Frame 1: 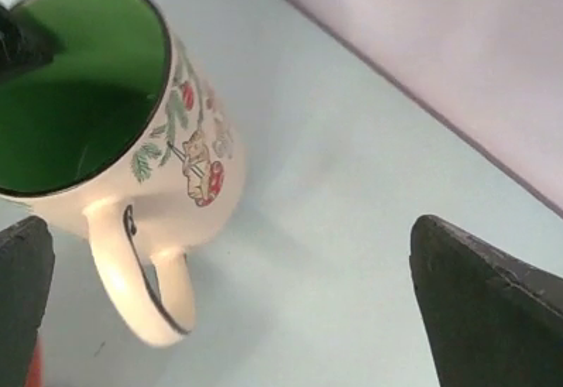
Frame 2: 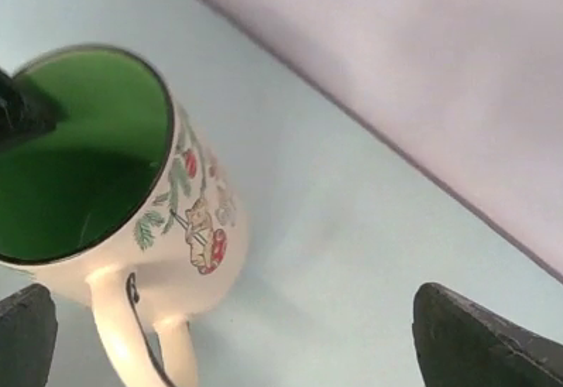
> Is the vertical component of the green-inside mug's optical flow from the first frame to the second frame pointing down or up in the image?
down
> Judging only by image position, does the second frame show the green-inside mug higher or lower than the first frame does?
lower
